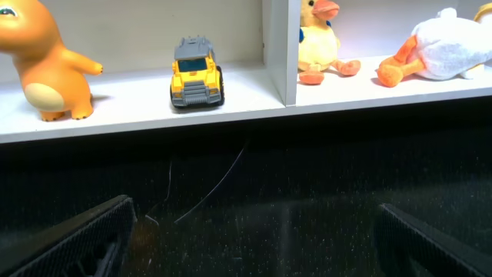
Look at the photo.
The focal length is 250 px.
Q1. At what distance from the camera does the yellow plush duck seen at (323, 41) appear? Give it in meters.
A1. 0.346m

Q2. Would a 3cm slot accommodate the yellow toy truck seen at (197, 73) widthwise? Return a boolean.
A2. False

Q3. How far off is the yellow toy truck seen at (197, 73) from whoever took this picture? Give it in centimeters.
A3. 28.1cm

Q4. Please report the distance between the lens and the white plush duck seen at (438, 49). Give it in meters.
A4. 0.296m

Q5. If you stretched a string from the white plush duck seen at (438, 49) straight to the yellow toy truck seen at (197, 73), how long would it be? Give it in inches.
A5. 11.4in

